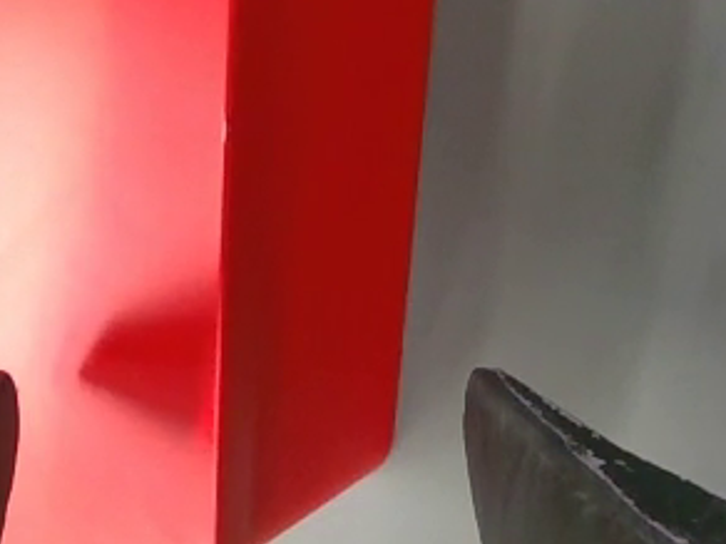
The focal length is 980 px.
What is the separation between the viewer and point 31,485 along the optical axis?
0.162 meters

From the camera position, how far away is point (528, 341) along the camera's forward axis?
0.183m

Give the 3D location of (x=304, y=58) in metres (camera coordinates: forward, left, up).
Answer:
(0.140, 0.009, 0.031)

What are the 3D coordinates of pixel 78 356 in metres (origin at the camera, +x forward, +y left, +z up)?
(0.151, 0.045, -0.013)

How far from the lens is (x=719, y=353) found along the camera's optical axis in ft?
0.544

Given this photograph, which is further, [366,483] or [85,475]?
[366,483]

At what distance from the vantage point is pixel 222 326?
13.9 cm

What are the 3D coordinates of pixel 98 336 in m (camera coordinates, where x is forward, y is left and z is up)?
(0.149, 0.041, -0.010)

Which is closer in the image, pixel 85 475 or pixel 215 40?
pixel 215 40

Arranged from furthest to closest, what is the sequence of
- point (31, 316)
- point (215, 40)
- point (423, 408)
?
1. point (423, 408)
2. point (31, 316)
3. point (215, 40)

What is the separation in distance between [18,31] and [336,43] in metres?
0.047

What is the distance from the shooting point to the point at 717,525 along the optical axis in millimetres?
92

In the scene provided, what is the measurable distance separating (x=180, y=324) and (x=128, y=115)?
0.102 feet

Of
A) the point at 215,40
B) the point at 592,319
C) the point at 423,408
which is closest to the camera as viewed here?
the point at 215,40

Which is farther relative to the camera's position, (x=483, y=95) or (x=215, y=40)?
(x=483, y=95)

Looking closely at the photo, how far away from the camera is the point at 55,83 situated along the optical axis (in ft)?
0.449

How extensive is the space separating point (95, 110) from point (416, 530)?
0.116m

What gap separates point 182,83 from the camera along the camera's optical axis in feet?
0.419

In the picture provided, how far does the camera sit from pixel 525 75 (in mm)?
173

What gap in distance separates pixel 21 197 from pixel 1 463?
0.134 ft

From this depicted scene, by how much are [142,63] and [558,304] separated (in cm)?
8.8

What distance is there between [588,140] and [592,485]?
0.271 ft

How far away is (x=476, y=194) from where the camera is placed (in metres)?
0.182
